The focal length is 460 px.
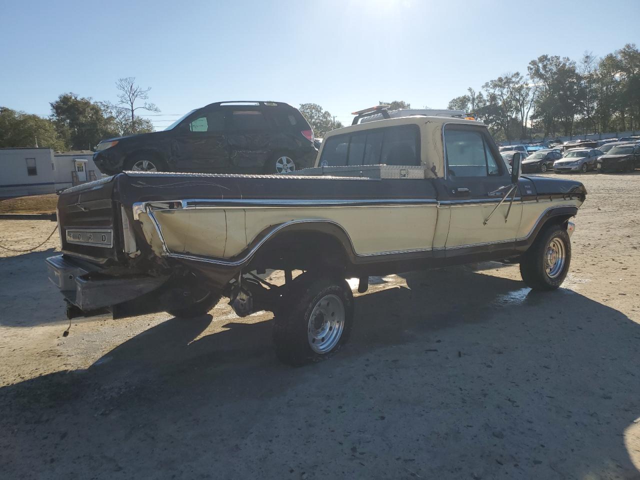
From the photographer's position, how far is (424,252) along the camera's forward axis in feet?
14.3

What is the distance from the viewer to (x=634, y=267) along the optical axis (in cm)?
679

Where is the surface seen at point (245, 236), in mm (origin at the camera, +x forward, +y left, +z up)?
(3131, 510, 22)

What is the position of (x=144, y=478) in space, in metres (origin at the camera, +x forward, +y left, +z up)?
(2.35, 0.91, -1.23)

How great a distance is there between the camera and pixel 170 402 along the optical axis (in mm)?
3152

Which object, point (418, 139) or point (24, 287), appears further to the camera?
point (24, 287)

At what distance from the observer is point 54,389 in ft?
11.0

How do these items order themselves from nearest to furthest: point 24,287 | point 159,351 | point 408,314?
point 159,351, point 408,314, point 24,287

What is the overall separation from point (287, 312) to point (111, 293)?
4.02 feet

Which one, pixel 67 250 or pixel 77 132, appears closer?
pixel 67 250

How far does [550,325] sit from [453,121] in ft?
7.53

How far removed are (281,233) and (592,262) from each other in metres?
6.16

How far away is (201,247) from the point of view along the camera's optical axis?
297 centimetres

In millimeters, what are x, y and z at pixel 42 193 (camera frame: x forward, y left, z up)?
(25875, 15725, 2652)

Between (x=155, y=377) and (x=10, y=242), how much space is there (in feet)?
24.1

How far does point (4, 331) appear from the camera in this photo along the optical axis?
4.57m

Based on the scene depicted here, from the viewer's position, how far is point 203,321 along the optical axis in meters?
5.00

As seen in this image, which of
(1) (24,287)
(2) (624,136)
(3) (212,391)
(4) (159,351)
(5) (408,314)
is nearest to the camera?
(3) (212,391)

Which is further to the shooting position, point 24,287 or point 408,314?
point 24,287

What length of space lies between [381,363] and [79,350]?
107 inches

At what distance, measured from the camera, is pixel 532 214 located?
5.45m

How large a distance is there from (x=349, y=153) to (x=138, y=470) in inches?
154

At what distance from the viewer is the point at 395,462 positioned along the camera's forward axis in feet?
8.09
